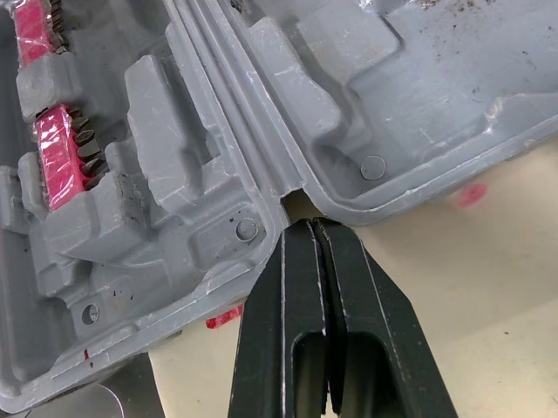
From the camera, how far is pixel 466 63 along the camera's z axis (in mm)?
97

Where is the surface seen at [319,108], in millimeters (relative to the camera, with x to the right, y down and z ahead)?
(12, -32, 104)

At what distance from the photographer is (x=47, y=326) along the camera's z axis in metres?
0.130

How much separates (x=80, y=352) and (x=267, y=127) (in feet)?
0.310

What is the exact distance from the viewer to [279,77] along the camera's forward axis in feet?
0.361

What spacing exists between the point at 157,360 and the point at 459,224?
0.112m

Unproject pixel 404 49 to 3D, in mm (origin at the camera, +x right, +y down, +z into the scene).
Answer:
(38, -50, 104)

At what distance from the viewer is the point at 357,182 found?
0.331 ft

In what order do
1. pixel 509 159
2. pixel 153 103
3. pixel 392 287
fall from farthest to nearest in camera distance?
pixel 153 103 → pixel 509 159 → pixel 392 287

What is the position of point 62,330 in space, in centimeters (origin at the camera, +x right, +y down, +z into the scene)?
(-8.3, 4.5, 12.9)

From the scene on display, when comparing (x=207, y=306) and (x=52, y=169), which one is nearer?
(x=207, y=306)

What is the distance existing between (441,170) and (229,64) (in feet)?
0.246

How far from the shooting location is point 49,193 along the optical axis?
13.7 centimetres

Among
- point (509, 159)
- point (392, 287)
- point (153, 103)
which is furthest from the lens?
point (153, 103)

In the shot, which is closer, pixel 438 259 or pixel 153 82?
pixel 438 259

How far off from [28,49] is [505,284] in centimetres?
21.7

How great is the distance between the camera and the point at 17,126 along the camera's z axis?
0.164 meters

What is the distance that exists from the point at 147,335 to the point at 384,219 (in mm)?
79

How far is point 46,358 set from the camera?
122 millimetres

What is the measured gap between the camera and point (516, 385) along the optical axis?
0.088m

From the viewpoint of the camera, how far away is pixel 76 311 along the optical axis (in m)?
0.131

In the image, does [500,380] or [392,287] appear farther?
[500,380]

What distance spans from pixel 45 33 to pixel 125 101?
63mm
